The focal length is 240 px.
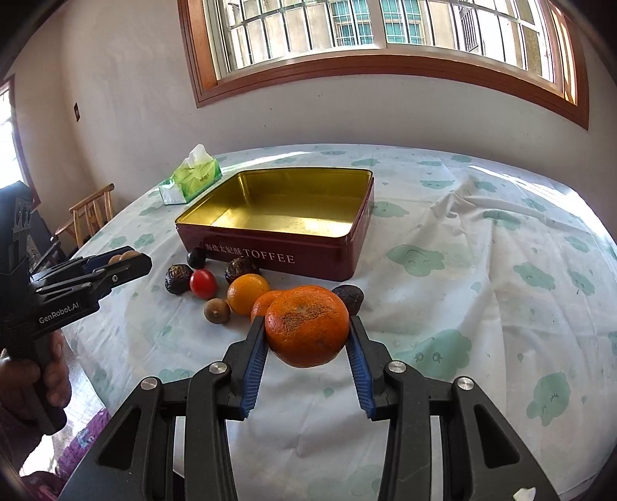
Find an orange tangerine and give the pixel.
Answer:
[307,325]

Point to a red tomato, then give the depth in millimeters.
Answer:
(203, 283), 226 millimeters

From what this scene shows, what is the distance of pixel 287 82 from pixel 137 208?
2.054ft

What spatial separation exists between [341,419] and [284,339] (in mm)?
86

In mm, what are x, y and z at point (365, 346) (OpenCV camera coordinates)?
(24, 34, 91)

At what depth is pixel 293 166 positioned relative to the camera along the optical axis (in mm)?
524

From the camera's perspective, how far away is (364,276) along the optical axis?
0.230 metres

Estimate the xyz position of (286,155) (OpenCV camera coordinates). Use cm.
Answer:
(-5.8, -29.2, 59.8)

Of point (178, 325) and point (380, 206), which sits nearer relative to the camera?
point (178, 325)

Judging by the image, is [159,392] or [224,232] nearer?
[159,392]

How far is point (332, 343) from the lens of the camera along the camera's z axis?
0.325 ft

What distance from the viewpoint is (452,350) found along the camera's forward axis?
0.144 meters

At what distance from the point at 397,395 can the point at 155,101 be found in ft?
4.715

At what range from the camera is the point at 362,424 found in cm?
12.8

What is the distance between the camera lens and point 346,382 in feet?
0.506

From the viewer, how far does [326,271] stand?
0.229 m

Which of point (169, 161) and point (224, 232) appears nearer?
point (224, 232)

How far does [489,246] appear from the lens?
0.715 ft

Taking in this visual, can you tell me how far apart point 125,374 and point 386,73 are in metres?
0.860
